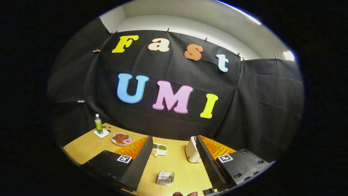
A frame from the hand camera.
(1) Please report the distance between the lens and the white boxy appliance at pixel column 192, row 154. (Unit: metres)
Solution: ~0.492 m
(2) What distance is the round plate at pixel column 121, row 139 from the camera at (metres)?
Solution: ~0.594 m
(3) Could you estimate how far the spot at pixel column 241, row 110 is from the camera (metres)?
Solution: ~0.840 m
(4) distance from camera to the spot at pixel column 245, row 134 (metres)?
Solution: ~0.708 m
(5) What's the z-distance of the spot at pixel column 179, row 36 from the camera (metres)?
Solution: ~0.749 m
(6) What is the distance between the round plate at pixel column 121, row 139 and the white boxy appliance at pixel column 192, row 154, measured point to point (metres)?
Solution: ~0.590 m
